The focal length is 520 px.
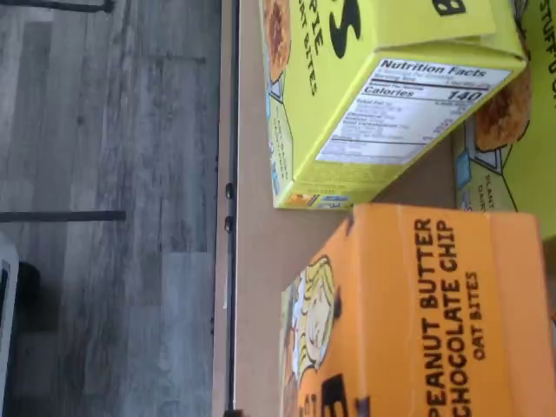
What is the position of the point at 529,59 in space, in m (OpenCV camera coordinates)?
(0.109, -0.071, 0.236)

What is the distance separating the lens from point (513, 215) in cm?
13.2

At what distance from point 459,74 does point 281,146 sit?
0.11 metres

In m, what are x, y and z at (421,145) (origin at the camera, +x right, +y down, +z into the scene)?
(0.053, -0.028, 0.205)

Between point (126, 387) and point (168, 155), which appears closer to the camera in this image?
point (126, 387)

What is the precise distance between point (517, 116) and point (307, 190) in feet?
0.34

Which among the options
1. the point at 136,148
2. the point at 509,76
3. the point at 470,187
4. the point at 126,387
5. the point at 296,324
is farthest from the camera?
the point at 136,148

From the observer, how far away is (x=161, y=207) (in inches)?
39.58

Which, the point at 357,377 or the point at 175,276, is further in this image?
the point at 175,276

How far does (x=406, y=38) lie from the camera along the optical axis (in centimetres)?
14.3

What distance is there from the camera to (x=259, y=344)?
0.855 ft

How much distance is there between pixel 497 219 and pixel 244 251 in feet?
0.53

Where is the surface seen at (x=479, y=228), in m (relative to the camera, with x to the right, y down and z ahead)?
(0.048, 0.002, 0.130)

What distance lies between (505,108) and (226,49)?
0.88 m

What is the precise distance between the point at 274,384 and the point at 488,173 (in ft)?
0.49

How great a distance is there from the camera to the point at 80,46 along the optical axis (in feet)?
3.56

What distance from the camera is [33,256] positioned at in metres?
0.95

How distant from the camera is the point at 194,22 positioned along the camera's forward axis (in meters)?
1.14

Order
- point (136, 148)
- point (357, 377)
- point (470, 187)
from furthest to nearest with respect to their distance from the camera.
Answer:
point (136, 148), point (470, 187), point (357, 377)

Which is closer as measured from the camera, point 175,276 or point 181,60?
point 175,276

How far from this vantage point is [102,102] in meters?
1.05

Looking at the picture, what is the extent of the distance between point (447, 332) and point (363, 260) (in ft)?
0.08

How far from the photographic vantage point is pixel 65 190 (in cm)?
99.1
